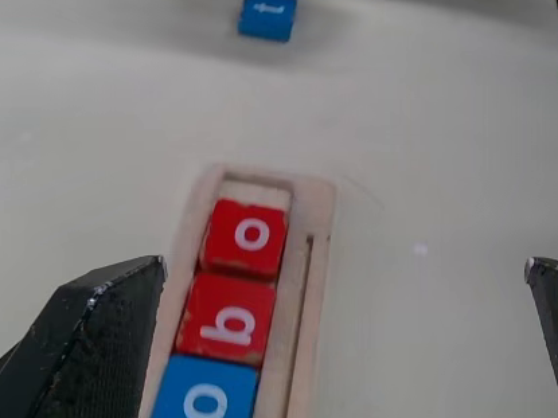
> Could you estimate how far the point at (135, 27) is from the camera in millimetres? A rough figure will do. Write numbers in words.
Two hundred ninety-eight millimetres.
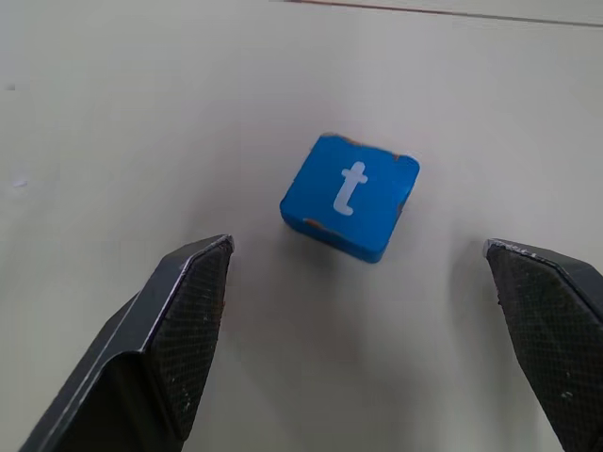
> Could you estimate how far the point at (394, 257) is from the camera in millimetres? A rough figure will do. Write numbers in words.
One hundred five millimetres.
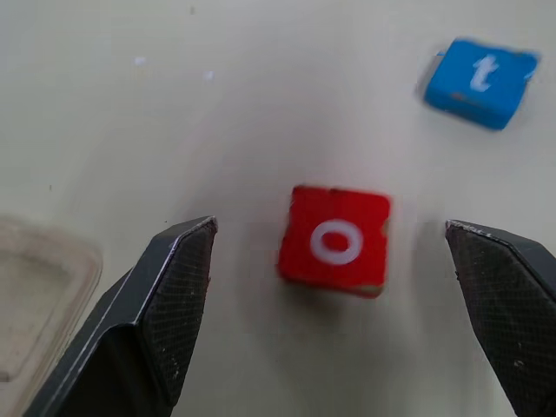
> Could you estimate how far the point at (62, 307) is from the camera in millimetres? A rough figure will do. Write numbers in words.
One hundred four millimetres.
